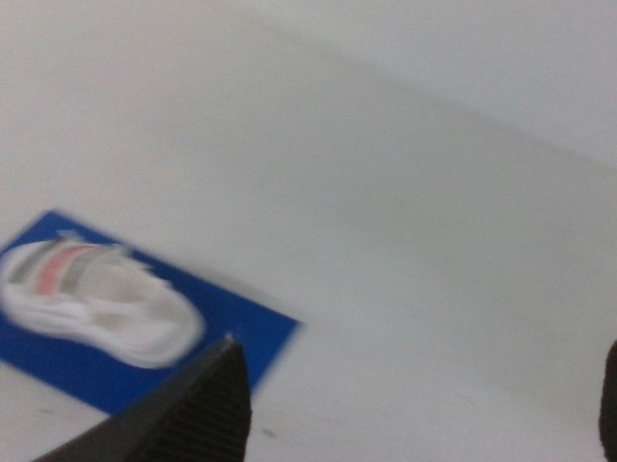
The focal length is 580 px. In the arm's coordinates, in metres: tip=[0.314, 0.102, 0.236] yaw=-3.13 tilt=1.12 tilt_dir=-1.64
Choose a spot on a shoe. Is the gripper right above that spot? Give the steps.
Shoe: at (91, 306)
Going straight down, the gripper lands: below the image
Offset right in the image ≈ -0.146 m
Offset up in the image ≈ 0.132 m
Image right, in the arm's axes = (cos(yaw), sin(yaw)) = (cos(-3.13), sin(-3.13)) = (-1.000, -0.012)
Image up, in the arm's axes = (-sin(yaw), cos(yaw)) = (0.012, -1.000)
Move = offset right · image right + offset up · image up = -0.146 · (-1.000, -0.012) + 0.132 · (0.012, -1.000) = (0.148, -0.130) m
Target = tip + move = (0.314, 0.102) + (0.148, -0.130) = (0.462, -0.028) m
Distance to move = √(0.148² + (-0.130)²) = 0.197 m
Lined up (within 0.02 m)? 0.197 ≥ 0.02, so no
